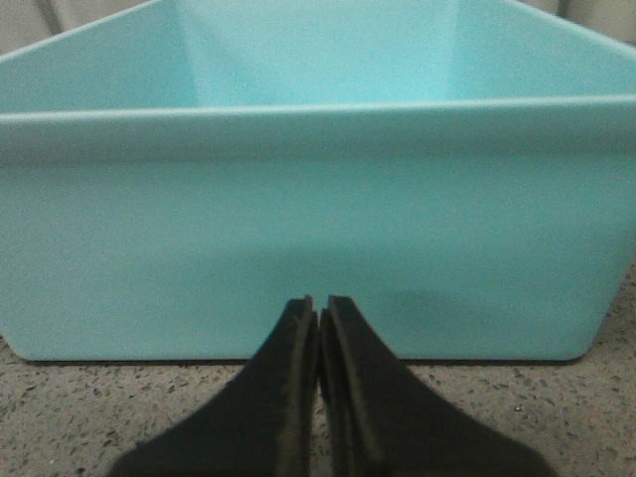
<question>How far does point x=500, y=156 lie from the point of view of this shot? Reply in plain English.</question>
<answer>Seen from the camera, point x=500, y=156 lies at a depth of 130 mm.</answer>
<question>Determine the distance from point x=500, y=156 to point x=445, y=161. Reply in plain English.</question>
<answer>As the crow flies, point x=500, y=156 to point x=445, y=161 is 14 mm.</answer>
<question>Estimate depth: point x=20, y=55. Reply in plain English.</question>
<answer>In camera coordinates, point x=20, y=55 has a depth of 196 mm.</answer>
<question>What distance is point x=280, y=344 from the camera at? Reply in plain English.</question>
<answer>The scene depth at point x=280, y=344 is 95 mm.</answer>
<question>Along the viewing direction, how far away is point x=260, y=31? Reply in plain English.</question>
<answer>The distance between the lens and point x=260, y=31 is 399 mm.</answer>
